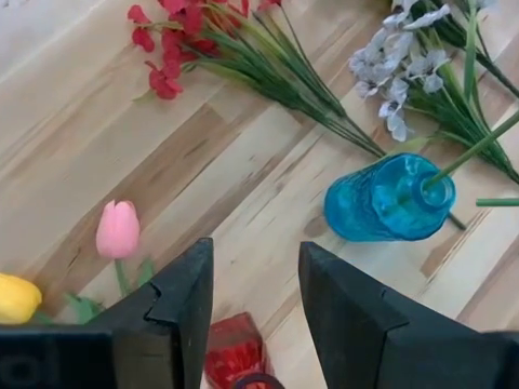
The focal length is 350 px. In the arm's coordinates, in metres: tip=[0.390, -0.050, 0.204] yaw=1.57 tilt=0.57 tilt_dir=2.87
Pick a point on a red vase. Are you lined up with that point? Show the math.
Red vase: pixel (233, 351)
Going straight down, the gripper lands at: (202, 264)
Error right in the picture ≈ 0.014 m
Error up in the picture ≈ -0.056 m
Picture right, in the arm's axes = (cos(yaw), sin(yaw)) = (cos(1.57), sin(1.57)) = (0.001, 1.000)
Picture up, in the arm's axes = (-sin(yaw), cos(yaw)) = (-1.000, 0.001)
Move = error right · picture right + error up · picture up = 0.014 · (0.001, 1.000) + (-0.056) · (-1.000, 0.001) = (0.056, 0.014) m
Goal = tip + move = (0.390, -0.050) + (0.056, 0.014) = (0.446, -0.036) m
Distance to move = √(0.056² + 0.014²) = 0.058 m
Lined up (within 0.02 m)? 0.058 ≥ 0.02, so no
